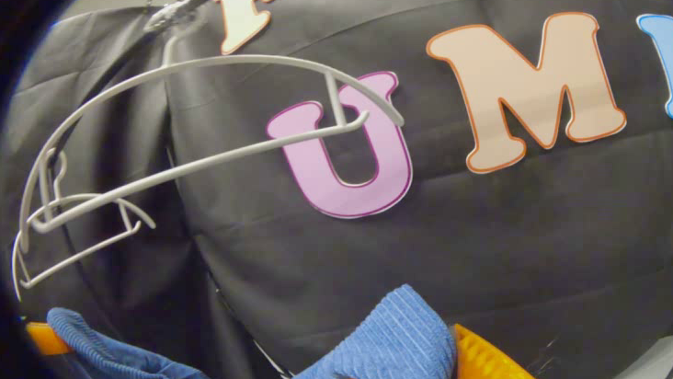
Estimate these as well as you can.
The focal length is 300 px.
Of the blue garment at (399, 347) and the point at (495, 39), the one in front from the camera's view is the blue garment at (399, 347).
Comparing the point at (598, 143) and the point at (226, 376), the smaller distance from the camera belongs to the point at (598, 143).
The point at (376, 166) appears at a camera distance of 56.8 cm.
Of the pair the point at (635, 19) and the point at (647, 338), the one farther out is the point at (647, 338).
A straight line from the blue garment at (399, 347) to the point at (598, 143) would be 56.0 cm long.
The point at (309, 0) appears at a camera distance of 55.3 cm.
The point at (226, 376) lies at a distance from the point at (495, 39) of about 108.5 cm.
